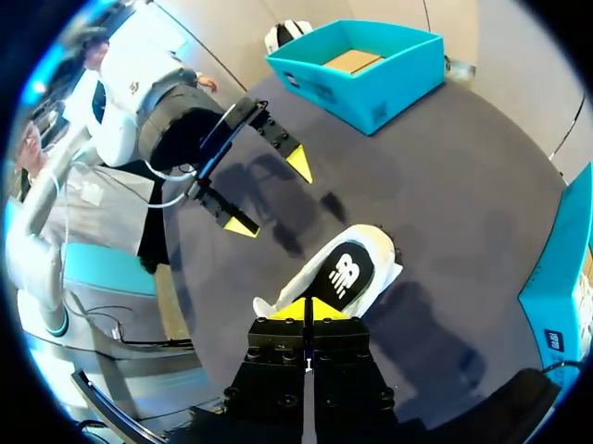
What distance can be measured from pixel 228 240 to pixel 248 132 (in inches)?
12.62

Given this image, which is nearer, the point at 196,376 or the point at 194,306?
the point at 194,306

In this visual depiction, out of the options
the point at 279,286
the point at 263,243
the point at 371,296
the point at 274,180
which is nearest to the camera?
the point at 371,296

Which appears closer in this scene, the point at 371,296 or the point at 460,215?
the point at 371,296

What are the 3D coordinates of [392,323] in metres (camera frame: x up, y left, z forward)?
(-0.141, -0.121, 0.243)

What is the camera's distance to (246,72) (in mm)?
1324

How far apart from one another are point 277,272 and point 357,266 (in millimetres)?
174

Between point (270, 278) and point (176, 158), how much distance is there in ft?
0.863

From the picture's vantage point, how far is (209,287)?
1.317 feet

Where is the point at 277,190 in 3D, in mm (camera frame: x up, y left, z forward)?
(77, 66, 394)

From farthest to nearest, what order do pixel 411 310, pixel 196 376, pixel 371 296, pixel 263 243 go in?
pixel 196 376 → pixel 263 243 → pixel 411 310 → pixel 371 296

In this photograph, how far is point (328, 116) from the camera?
40.1 centimetres

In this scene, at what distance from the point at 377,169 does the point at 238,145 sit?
39.9cm

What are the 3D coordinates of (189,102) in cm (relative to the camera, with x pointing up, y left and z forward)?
(10.0, 9.6, 11.0)

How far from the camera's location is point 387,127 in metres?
0.332

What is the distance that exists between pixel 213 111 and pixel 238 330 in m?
0.380

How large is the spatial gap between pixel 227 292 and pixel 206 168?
0.284 meters

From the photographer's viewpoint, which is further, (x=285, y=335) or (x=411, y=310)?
(x=411, y=310)

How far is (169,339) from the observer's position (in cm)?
152.1

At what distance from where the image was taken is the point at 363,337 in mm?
65

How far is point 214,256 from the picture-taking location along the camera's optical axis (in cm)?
41.9

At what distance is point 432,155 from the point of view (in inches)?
11.08

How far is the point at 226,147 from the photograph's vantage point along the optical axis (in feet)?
0.604
